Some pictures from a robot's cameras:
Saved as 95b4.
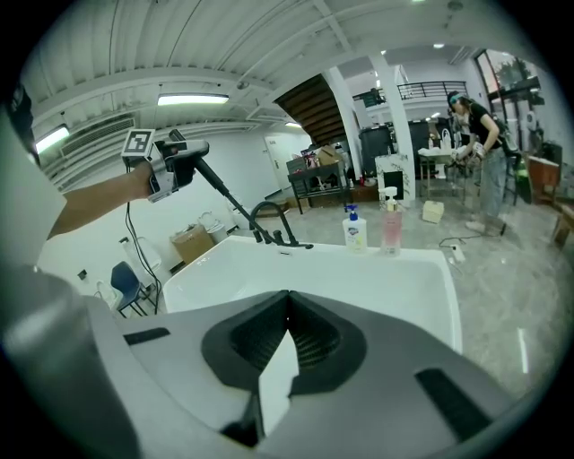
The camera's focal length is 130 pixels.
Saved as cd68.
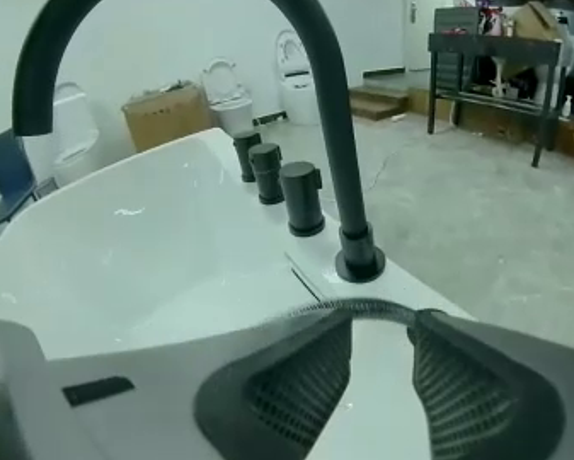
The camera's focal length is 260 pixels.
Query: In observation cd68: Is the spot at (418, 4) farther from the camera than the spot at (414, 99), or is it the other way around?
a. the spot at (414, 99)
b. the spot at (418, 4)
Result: b
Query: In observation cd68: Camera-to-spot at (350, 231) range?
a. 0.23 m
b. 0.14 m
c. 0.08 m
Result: a
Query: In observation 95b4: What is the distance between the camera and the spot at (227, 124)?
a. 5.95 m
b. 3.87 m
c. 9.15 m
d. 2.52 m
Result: d
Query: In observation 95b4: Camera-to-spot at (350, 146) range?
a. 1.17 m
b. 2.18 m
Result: b
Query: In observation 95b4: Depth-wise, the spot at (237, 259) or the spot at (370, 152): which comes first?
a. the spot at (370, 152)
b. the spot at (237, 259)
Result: b
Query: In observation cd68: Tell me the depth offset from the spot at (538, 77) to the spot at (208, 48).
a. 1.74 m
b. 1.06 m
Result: b
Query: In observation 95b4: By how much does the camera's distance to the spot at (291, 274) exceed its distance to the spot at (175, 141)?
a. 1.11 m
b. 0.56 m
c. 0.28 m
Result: b
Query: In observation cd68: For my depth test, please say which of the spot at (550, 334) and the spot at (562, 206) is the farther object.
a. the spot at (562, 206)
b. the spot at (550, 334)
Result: a
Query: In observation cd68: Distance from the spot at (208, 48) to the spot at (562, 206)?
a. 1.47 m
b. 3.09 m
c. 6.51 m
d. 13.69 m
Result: b
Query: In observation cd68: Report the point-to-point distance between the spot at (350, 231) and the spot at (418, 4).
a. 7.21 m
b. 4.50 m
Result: b
